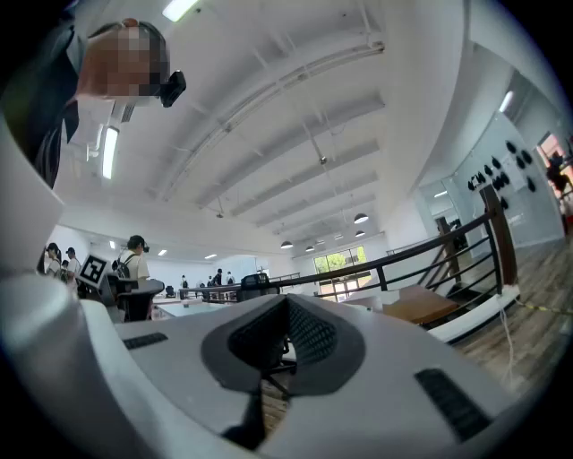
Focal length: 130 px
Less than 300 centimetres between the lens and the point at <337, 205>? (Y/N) N
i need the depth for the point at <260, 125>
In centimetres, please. 225.8 centimetres, roughly.
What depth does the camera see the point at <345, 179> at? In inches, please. Approximately 178.9 inches.
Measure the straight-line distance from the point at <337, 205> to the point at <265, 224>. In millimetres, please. Straight line: 3561 millimetres.
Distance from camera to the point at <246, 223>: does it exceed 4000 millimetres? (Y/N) Y
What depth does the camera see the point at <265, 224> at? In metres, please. Its depth is about 6.472 metres.
